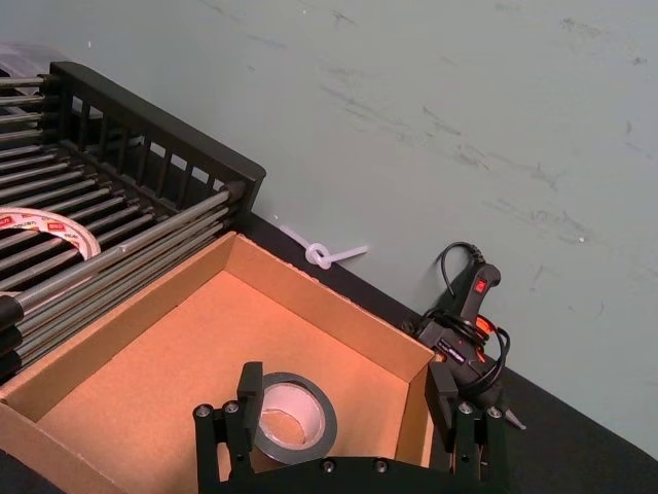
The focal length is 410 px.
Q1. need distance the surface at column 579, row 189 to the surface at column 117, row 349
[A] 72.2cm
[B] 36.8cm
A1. [B]

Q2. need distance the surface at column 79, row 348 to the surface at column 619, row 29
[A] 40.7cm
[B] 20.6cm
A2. [A]

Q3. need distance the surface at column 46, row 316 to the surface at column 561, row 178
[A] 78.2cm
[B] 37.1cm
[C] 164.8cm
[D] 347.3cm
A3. [B]

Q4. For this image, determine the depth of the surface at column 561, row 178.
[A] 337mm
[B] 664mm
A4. [A]

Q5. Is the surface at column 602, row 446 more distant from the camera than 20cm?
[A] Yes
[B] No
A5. [A]

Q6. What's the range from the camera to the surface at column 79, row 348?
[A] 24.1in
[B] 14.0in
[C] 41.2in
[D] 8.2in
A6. [D]

